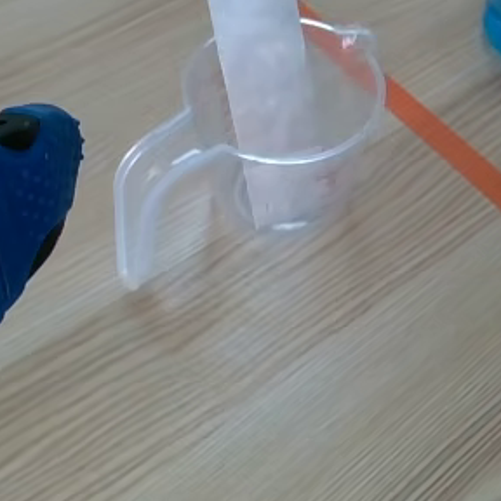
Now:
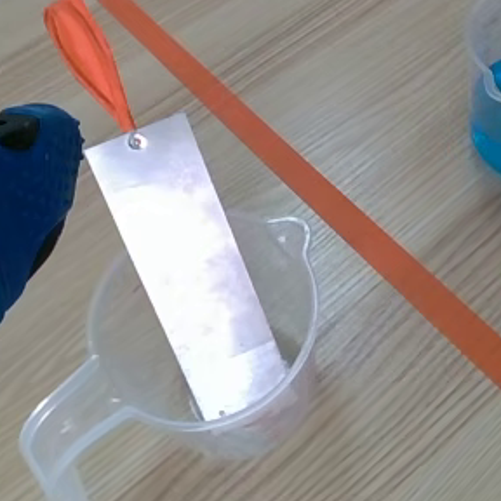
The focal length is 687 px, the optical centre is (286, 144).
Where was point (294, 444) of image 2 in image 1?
[328, 239]
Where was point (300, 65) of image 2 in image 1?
out of view
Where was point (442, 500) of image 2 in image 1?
[454, 286]
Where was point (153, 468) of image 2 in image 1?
[201, 249]
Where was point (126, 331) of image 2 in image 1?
[207, 105]
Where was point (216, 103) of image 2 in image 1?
out of view
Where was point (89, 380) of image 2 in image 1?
[183, 127]
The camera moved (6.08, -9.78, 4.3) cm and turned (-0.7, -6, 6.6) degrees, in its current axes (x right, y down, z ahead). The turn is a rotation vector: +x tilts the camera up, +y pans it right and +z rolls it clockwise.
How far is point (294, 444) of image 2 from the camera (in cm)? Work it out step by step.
In image 1: (328, 239)
Lens distortion: small
Corrected for the turn = (328, 239) rotated by (0.7, 6, -6.6) degrees = (411, 222)
Parallax in y = 222 - 444 = -222 px
Pixels from centre = 222 - 144 = 78 px
Depth = (focal length · move down - pixels from centre · move ahead) / parallax = (687 · (-9.78) - 78 · 4.3) / (-222) = (-6718.86 - 335.4) / (-222) = -7054.26 / (-222) = 31.8 cm
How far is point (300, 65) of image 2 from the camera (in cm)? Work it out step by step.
In image 1: out of view, so can't triangulate
Depth by eye ≈ 46.5 cm
